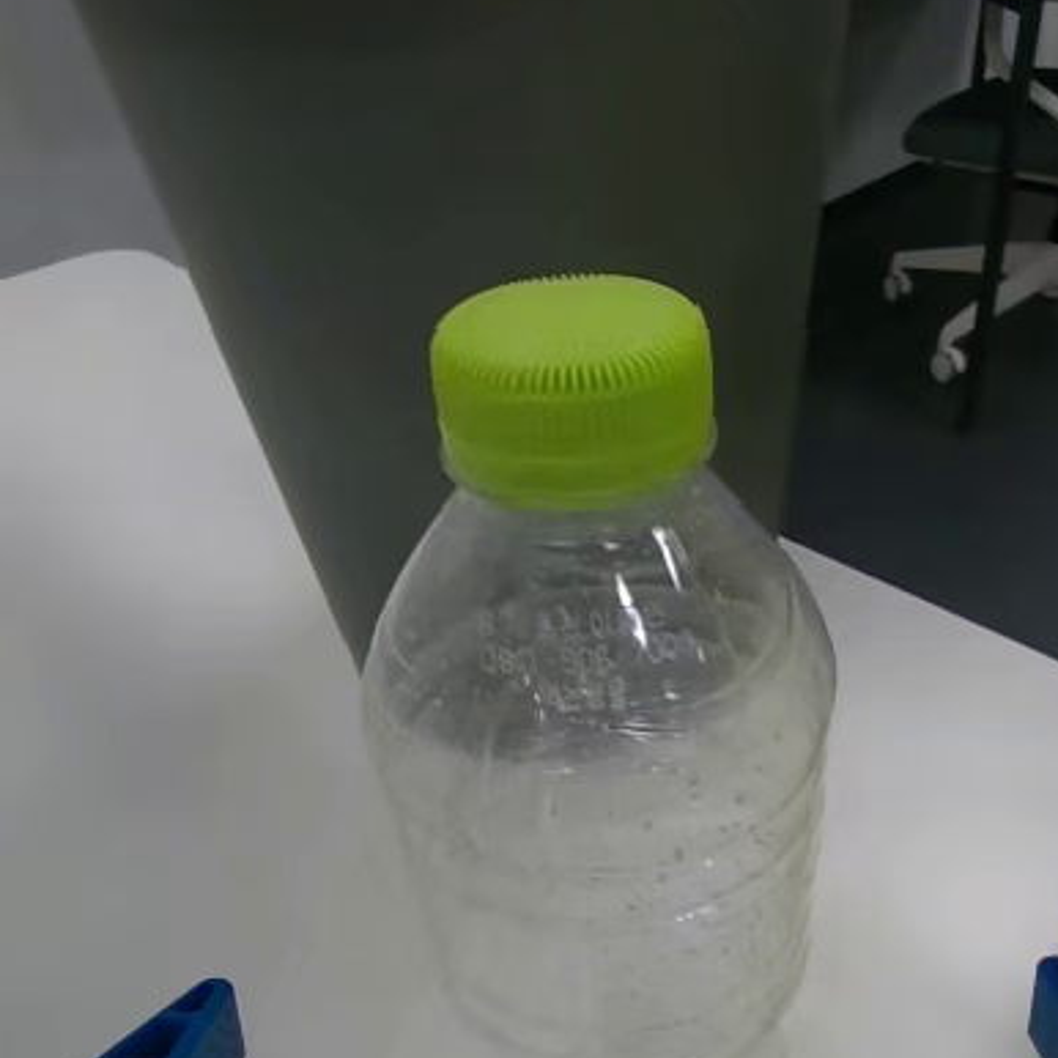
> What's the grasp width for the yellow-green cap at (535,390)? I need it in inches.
1.2 inches.
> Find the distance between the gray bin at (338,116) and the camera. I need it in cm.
21.5 centimetres.
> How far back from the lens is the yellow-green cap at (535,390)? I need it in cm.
10.9 centimetres.
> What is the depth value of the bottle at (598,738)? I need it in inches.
4.8 inches.
